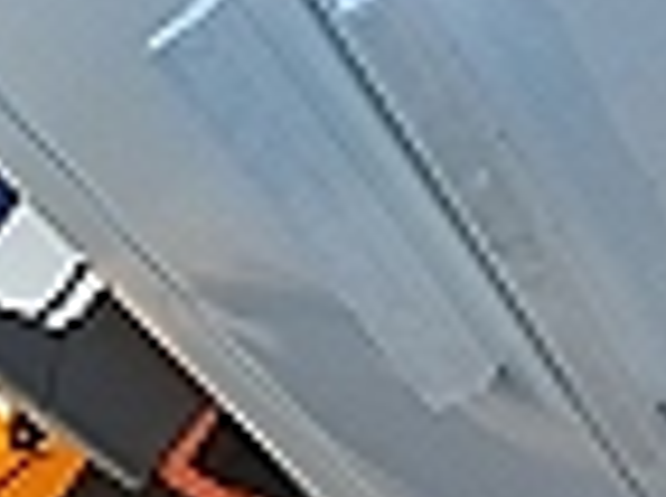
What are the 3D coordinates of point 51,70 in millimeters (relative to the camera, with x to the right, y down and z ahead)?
(-140, -89, 389)

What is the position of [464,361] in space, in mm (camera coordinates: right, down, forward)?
(52, 46, 354)

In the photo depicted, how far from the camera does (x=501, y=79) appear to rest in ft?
0.778

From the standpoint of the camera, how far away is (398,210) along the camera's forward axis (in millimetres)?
313

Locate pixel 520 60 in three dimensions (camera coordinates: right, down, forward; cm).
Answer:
(4.9, -5.1, 22.8)

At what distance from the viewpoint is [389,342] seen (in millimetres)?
339

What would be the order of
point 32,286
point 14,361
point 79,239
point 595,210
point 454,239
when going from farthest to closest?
point 14,361 → point 32,286 → point 79,239 → point 454,239 → point 595,210

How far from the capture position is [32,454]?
1.916 m

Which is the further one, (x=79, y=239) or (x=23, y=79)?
(x=79, y=239)

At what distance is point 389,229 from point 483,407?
13.6cm

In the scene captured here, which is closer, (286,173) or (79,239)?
(286,173)

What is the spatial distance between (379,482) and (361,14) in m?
0.479

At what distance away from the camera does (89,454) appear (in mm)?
1575

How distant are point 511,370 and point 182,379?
1364 millimetres

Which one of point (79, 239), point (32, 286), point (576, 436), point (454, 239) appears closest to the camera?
point (454, 239)

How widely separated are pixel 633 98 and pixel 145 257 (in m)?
0.369

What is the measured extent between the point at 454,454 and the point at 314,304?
12.8 centimetres

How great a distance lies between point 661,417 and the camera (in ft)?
1.089

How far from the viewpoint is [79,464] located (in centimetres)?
181.9

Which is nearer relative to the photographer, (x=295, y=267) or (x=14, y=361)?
(x=295, y=267)

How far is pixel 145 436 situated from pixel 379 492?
1067 mm

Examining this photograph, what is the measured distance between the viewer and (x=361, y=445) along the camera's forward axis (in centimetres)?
57.5

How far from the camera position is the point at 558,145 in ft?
0.811
